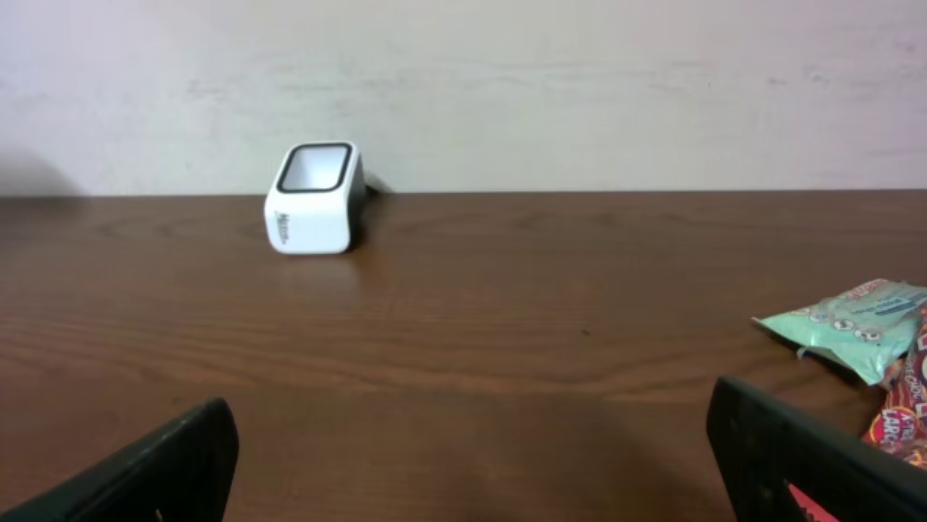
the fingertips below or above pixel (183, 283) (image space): below
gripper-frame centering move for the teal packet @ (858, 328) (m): right: 0.267, down: 0.101
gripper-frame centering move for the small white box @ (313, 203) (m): left: 0.150, down: 0.075
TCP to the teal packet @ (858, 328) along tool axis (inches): 7.7
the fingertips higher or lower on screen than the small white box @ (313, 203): lower
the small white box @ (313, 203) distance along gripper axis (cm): 38.3
